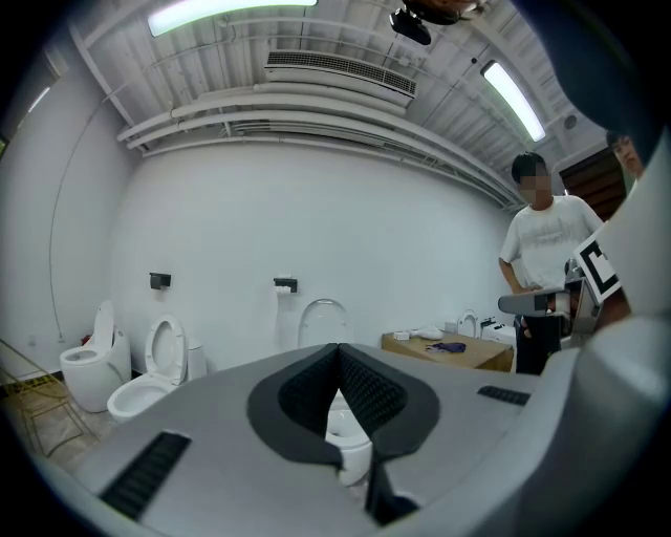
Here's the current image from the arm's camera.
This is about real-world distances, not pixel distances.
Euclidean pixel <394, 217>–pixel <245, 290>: 4.9ft.
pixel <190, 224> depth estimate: 3.5ft.
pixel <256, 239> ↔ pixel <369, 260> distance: 3.1ft.
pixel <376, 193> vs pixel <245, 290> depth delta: 1.2ft.
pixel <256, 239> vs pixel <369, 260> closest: Pixel <256, 239>.
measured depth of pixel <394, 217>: 4.9ft.
